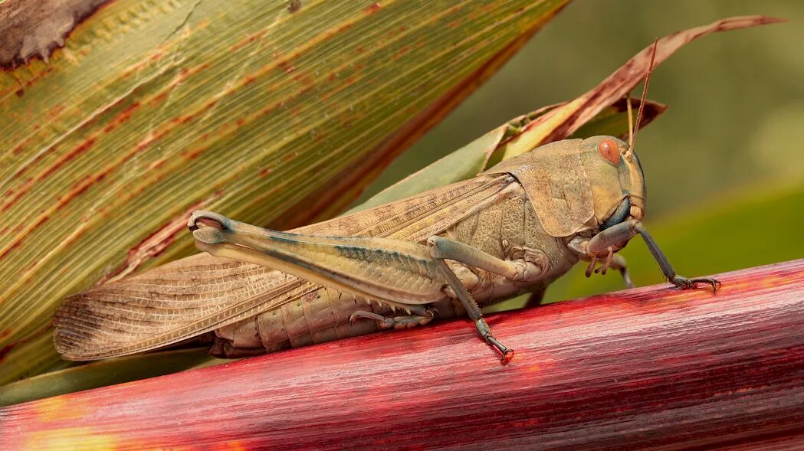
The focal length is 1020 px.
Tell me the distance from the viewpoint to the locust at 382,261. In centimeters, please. 9.7 centimeters
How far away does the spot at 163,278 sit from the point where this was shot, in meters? 0.104 meters
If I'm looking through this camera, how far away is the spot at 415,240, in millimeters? 102 millimeters
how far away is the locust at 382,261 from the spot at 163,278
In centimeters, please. 2.3 centimeters
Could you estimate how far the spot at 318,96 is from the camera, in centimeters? 10.7 centimeters
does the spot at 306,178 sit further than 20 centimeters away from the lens No
